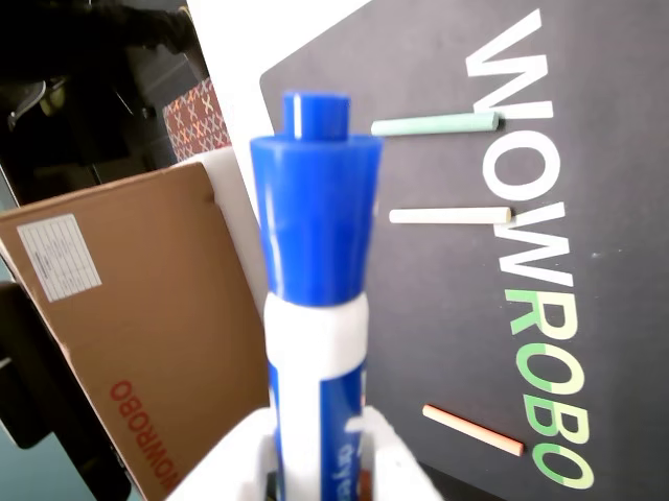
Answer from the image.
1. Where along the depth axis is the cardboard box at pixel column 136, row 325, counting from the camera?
Seen from the camera, the cardboard box at pixel column 136, row 325 lies at a depth of 17.0 inches.
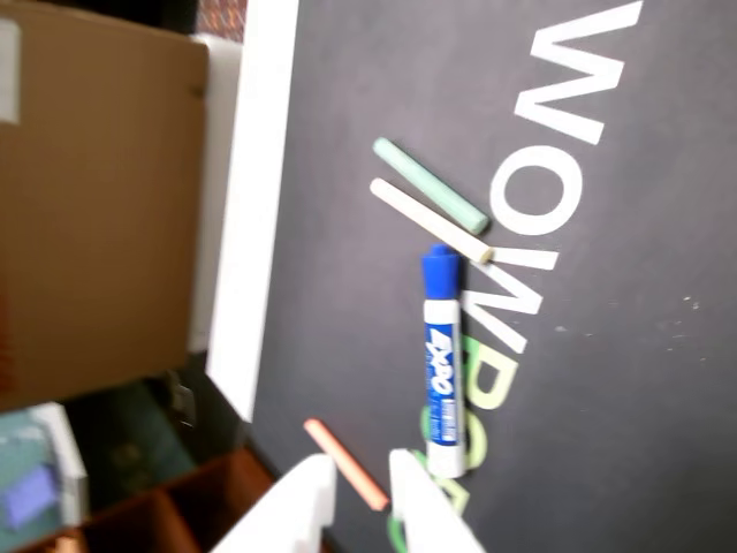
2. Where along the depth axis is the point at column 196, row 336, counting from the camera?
Seen from the camera, the point at column 196, row 336 lies at a depth of 21.8 inches.
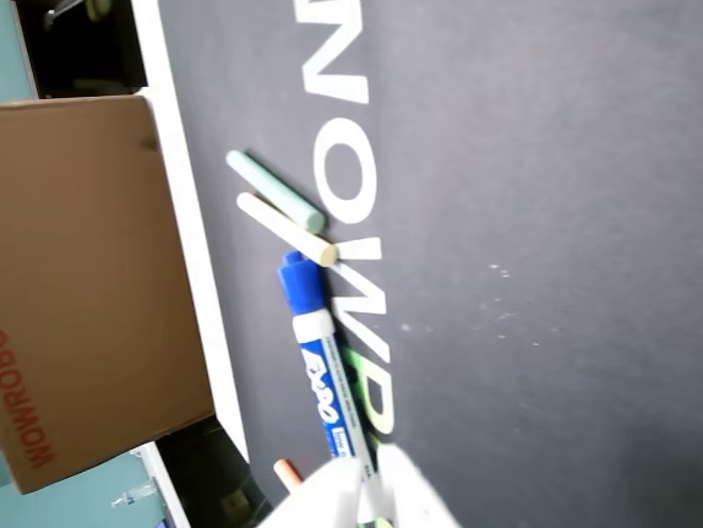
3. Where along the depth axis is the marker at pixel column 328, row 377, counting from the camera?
Seen from the camera, the marker at pixel column 328, row 377 lies at a depth of 7.2 inches.
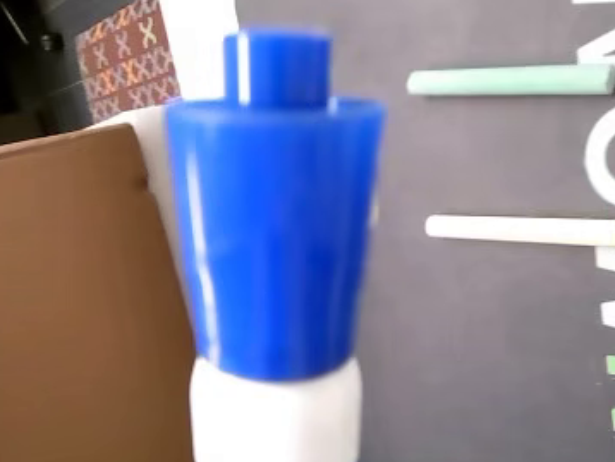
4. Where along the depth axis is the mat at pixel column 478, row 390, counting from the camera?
Seen from the camera, the mat at pixel column 478, row 390 lies at a depth of 11.4 inches.
